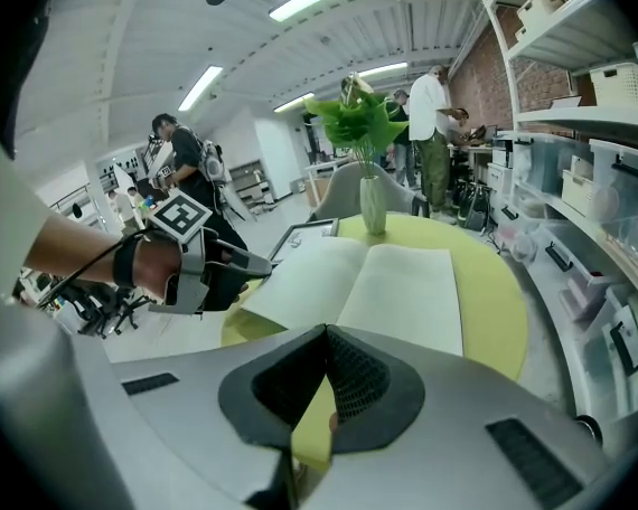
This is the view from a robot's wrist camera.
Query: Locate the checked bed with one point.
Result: I don't see the checked bed anywhere in the frame.
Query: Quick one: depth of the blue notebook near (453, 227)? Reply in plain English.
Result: I don't see the blue notebook anywhere in the frame.
Query: Is it more than 0.93 metres from the camera to the point at (430, 166)? Reply YES or NO.
Result: YES
Query: Is there a notebook in this image? Reply YES or NO.
Result: YES
